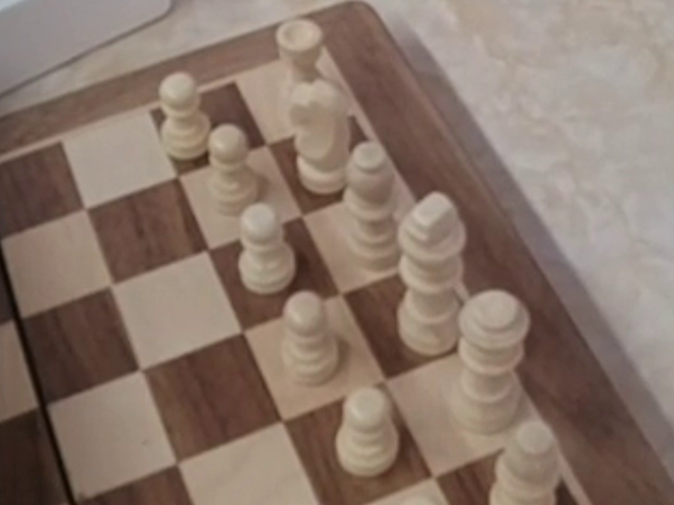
estimated depth of pixel 529,165 (cm) = 36.6
range to pixel 63,317 (cm) = 31.2
camera range to pixel 482,393 (cm) = 27.3
